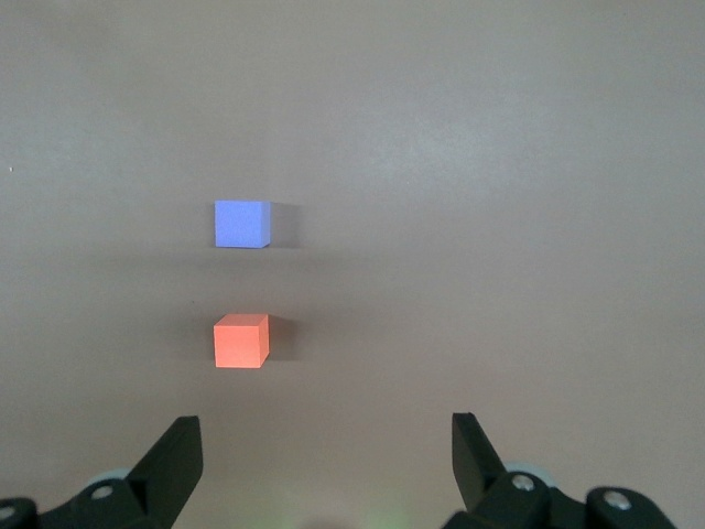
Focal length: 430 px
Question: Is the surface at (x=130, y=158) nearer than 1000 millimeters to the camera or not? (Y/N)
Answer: Y

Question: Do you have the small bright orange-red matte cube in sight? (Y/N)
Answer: Y

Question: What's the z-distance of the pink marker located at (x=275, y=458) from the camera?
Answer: not visible

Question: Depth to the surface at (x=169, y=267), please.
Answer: about 628 millimeters

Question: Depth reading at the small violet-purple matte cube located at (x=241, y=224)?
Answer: about 553 millimeters

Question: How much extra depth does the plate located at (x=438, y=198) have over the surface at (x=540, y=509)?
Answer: no plate in view

